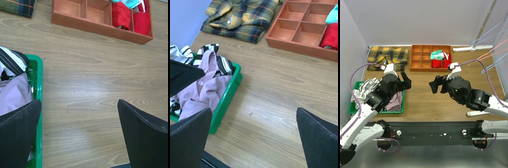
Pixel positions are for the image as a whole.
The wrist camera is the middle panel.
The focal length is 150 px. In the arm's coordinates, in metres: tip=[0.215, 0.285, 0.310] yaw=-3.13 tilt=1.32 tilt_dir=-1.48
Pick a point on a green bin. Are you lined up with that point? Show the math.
Green bin: at (227, 97)
Going straight down, the gripper lands at: (290, 143)
Gap right in the image ≈ -0.176 m
Gap up in the image ≈ 0.139 m
Image right, in the arm's axes = (cos(yaw), sin(yaw)) = (cos(-3.13), sin(-3.13)) = (-1.000, -0.012)
Image up, in the arm's axes = (-sin(yaw), cos(yaw)) = (0.012, -1.000)
Move = gap right × image right + gap up × image up = -0.176 × (-1.000, -0.012) + 0.139 × (0.012, -1.000) = (0.178, -0.137) m
Target = tip + move = (0.215, 0.285) + (0.178, -0.137) = (0.393, 0.148) m
Length of the move = √(0.178² + (-0.137)²) = 0.225 m
Lined up (within 0.02 m)? 0.225 ≥ 0.02, so no
